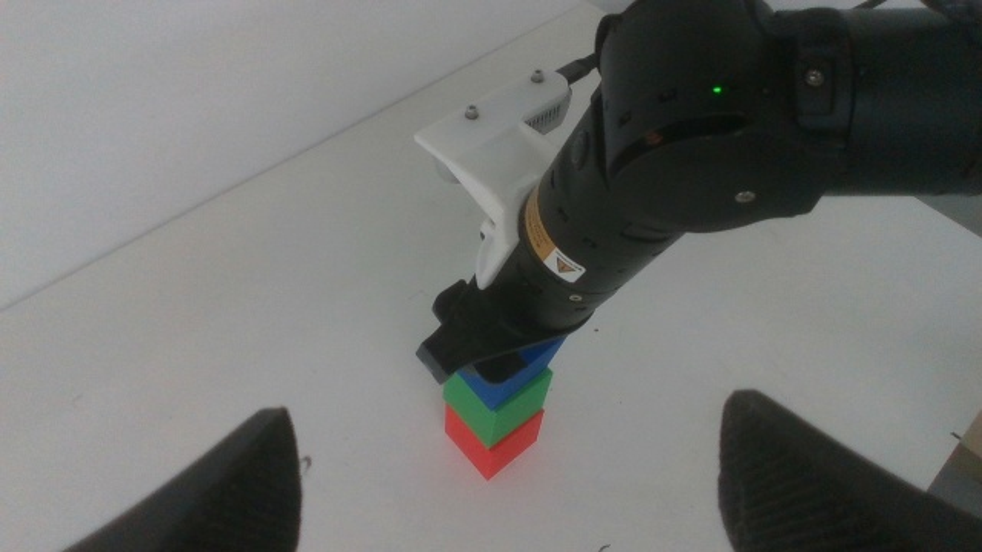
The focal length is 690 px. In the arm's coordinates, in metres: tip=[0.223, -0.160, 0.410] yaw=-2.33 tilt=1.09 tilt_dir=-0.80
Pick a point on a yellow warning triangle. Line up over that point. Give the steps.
Yellow warning triangle: pixel (571, 264)
Spot straight below the gripper: below the image
Gap right in the image ≈ 0.033 m
Gap up in the image ≈ 0.122 m
Image right, in the arm's axes = (cos(yaw), sin(yaw)) = (cos(-2.33), sin(-2.33)) = (-0.688, -0.725)
Image up, in the arm's axes = (-sin(yaw), cos(yaw)) = (0.725, -0.688)
Move = gap right × image right + gap up × image up = 0.033 × (-0.688, -0.725) + 0.122 × (0.725, -0.688) = (0.066, -0.108) m
Target = tip + move = (0.223, -0.160) + (0.066, -0.108) = (0.289, -0.268) m
Distance to move = √(0.066² + (-0.108)²) = 0.127 m
Already lined up (within 0.02 m)? 0.127 ≥ 0.02, so no
